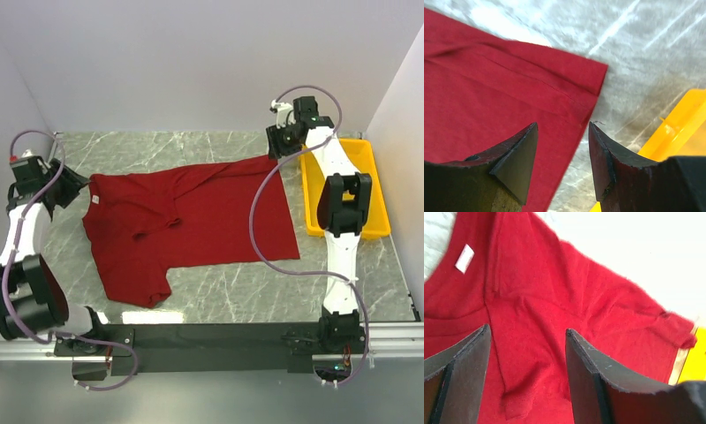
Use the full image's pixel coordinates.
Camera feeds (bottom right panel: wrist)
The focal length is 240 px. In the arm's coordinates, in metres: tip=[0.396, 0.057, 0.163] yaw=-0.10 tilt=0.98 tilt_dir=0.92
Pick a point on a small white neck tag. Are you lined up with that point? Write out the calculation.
Small white neck tag: pixel (464, 257)
Going straight down, the gripper lands at: (452, 310)
Gap right in the image ≈ 0.014 m
Gap up in the image ≈ 0.058 m
Image right, in the arm's axes = (cos(yaw), sin(yaw)) = (cos(-0.10), sin(-0.10)) = (0.995, -0.100)
Image up, in the arm's axes = (-sin(yaw), cos(yaw)) = (0.100, 0.995)
Move = gap right × image right + gap up × image up = 0.014 × (0.995, -0.100) + 0.058 × (0.100, 0.995) = (0.020, 0.056) m
Goal = tip + move = (0.396, 0.057) + (0.020, 0.056) = (0.416, 0.113) m
Length of the move = √(0.020² + 0.056²) = 0.059 m
Lined up (within 0.02 m)? 0.059 ≥ 0.02, so no
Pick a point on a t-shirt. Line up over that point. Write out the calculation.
T-shirt: pixel (544, 315)
Going straight down, the gripper lands at: (452, 310)
Gap right in the image ≈ 0.127 m
Gap up in the image ≈ -0.015 m
Image right, in the arm's axes = (cos(yaw), sin(yaw)) = (cos(-0.10), sin(-0.10)) = (0.995, -0.100)
Image up, in the arm's axes = (-sin(yaw), cos(yaw)) = (0.100, 0.995)
Move = gap right × image right + gap up × image up = 0.127 × (0.995, -0.100) + (-0.015) × (0.100, 0.995) = (0.125, -0.028) m
Goal = tip + move = (0.396, 0.057) + (0.125, -0.028) = (0.521, 0.029) m
Length of the move = √(0.125² + (-0.028)²) = 0.128 m
Lined up to begin with (within 0.02 m)? 0.128 ≥ 0.02, so no
